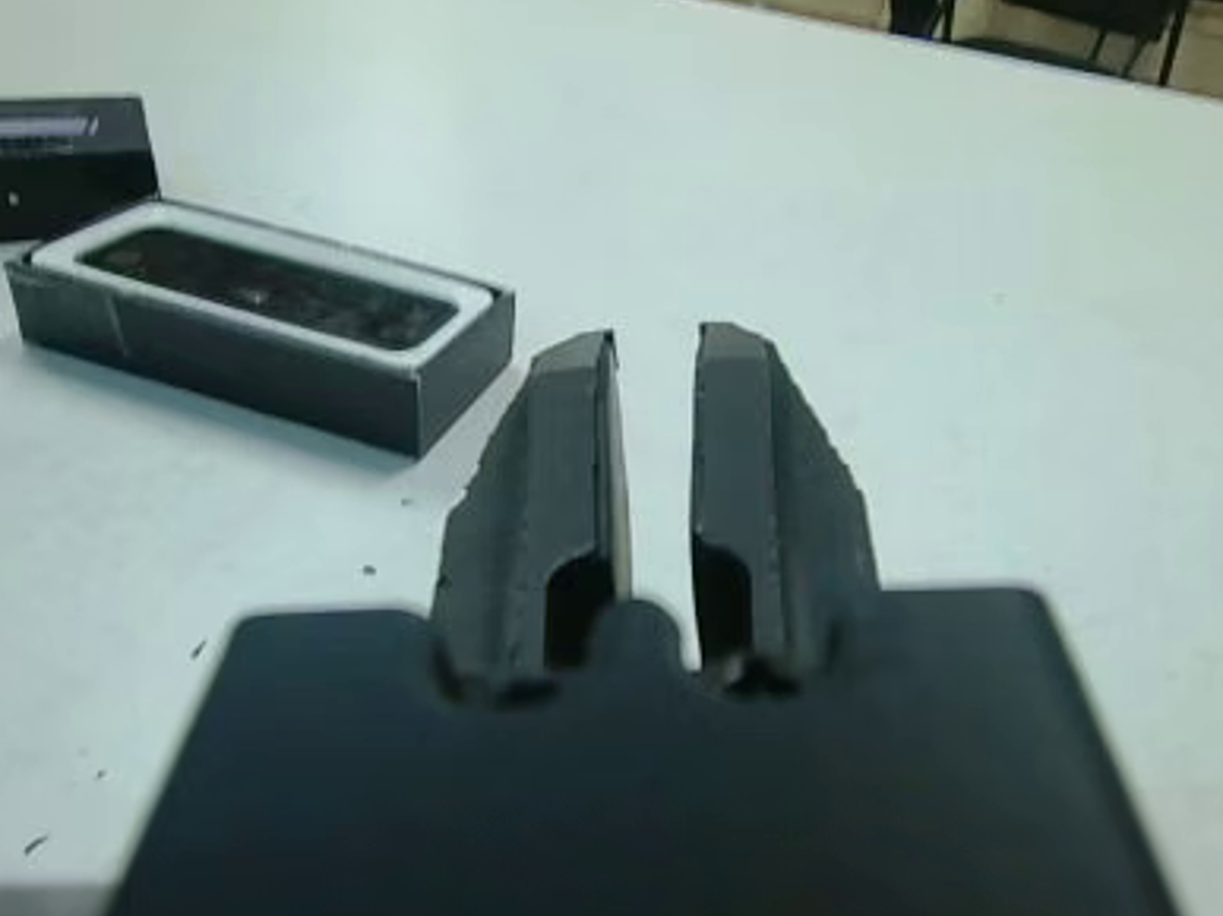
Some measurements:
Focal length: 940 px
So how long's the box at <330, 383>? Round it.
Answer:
11 cm.
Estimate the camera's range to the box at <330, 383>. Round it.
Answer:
21 cm.
